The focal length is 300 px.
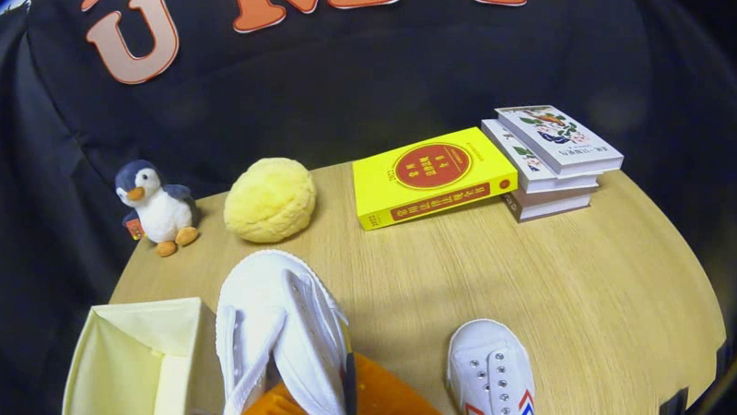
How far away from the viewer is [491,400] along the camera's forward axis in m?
0.201

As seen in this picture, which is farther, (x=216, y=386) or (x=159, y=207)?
(x=159, y=207)

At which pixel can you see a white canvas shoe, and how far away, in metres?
[279,332], 0.108 metres

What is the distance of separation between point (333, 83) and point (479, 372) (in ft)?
2.061

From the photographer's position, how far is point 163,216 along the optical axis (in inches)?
19.30

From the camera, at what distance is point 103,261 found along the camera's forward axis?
692 mm

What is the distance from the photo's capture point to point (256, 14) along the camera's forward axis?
0.466 meters

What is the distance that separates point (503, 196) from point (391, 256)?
22.0cm

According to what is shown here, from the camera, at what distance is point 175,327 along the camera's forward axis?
232 mm

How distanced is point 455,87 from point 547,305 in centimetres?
52.4

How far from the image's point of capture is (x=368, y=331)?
1.110 feet

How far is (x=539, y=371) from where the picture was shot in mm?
249

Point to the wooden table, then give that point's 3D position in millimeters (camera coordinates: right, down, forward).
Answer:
[568, 304], at (259, 131, 304)

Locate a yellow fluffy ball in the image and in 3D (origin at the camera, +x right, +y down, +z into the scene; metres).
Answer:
[271,199], at (-0.145, -0.015, 0.439)

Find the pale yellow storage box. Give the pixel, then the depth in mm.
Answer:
[131,383], 223 mm

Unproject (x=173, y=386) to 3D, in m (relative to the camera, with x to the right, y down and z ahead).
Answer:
(-0.249, 0.263, 0.263)

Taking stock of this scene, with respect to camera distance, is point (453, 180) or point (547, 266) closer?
point (547, 266)

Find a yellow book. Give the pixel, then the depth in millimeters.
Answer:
(432, 176), 471 millimeters

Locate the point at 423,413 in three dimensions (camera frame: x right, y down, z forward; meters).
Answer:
(0.021, 0.080, 0.080)

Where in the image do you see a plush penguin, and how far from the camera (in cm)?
(158, 207), 48.4 cm

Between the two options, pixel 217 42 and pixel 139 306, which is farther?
pixel 217 42

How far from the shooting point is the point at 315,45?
53.4 centimetres

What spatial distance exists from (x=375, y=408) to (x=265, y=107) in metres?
0.686
